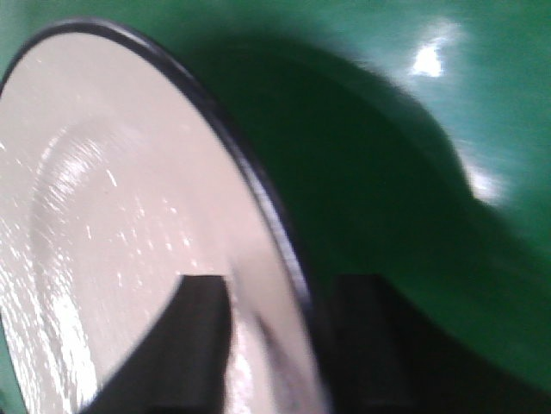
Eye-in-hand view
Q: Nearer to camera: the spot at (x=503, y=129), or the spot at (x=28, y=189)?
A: The spot at (x=503, y=129)
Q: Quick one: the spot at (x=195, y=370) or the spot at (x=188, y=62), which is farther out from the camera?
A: The spot at (x=188, y=62)
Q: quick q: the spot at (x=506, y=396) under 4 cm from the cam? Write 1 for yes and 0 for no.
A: 0
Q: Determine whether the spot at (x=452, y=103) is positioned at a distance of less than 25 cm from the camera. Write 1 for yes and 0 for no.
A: 1
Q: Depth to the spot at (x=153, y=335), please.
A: Around 8.0 cm
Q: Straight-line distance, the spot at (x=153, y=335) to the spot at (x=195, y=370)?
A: Around 1.4 cm
